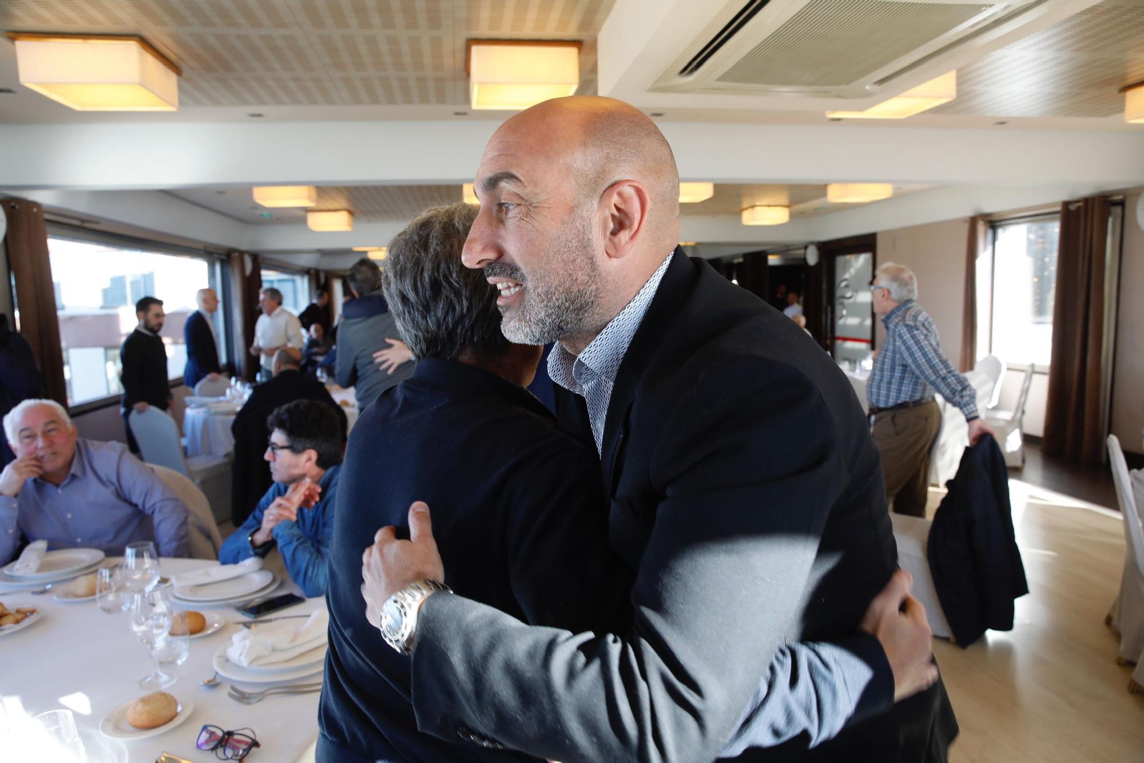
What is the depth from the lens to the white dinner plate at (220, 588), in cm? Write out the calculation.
Edges: (177, 600), (276, 578)
Physical span across the view ≈ 30.4 cm
Span in the image = √((276 - 177)² + (600 - 578)²) = 101 px
Focal length ≈ 740 px
Depth = focal length · physical span / span in the image = 740 · 30.4 / 101 = 222.7 cm
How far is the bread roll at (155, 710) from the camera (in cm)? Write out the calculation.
Edges: (126, 719), (177, 701)
Physical span across the view ≈ 11.2 cm
Span in the image = √((177 - 126)² + (719 - 701)²) = 54 px
Depth = focal length · physical span / span in the image = 740 · 11.2 / 54 = 153.5 cm
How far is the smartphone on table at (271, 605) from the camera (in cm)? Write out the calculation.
Edges: (242, 613), (303, 597)
Physical span across the view ≈ 18.0 cm
Span in the image = √((303 - 242)² + (613 - 597)²) = 63 px
Depth = focal length · physical span / span in the image = 740 · 18.0 / 63 = 211.4 cm
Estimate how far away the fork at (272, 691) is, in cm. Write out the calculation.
Edges: (227, 693), (320, 690)
Physical span across the view ≈ 20.5 cm
Span in the image = √((320 - 227)² + (693 - 690)²) = 93 px
Depth = focal length · physical span / span in the image = 740 · 20.5 / 93 = 163.1 cm
